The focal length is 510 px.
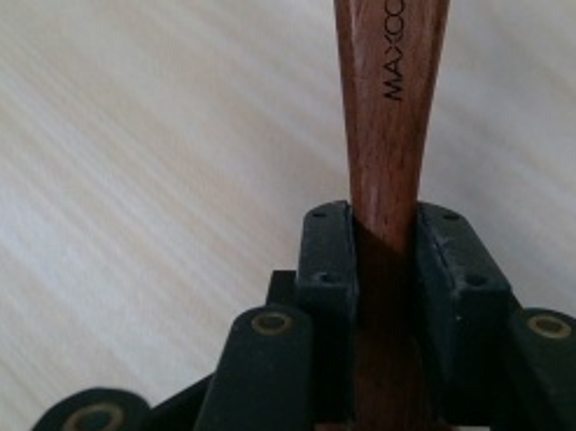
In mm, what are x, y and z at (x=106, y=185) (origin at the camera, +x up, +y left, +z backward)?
(9, 54, -157)

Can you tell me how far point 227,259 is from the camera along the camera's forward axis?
0.489 ft

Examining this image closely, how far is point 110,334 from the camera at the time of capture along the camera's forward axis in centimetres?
15.0

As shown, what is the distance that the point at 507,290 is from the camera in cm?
6.9

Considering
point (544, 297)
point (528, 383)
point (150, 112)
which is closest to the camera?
point (528, 383)

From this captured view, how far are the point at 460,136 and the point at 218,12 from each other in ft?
0.28

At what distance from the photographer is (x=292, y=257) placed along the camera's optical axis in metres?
0.15

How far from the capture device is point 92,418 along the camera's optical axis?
0.192ft

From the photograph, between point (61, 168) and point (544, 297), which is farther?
point (61, 168)

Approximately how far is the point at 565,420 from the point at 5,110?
0.567 feet

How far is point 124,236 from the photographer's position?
154mm

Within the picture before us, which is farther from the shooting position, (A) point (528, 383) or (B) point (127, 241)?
(B) point (127, 241)

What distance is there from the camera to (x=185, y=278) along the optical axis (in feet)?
0.49

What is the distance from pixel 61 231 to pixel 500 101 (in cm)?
13.7

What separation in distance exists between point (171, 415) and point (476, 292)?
0.142ft

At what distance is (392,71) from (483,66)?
8.3 cm

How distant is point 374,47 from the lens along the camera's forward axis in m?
0.08

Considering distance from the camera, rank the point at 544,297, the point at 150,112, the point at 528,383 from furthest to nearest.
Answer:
the point at 150,112
the point at 544,297
the point at 528,383

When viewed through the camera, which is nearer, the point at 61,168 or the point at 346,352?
the point at 346,352

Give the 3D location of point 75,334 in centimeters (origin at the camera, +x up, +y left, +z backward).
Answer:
(-3.4, 6.0, -15.1)

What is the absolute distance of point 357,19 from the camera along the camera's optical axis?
8.1cm

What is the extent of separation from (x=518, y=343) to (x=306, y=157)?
9.7 cm

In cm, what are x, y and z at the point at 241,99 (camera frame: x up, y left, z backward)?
(3.6, 1.4, -15.7)
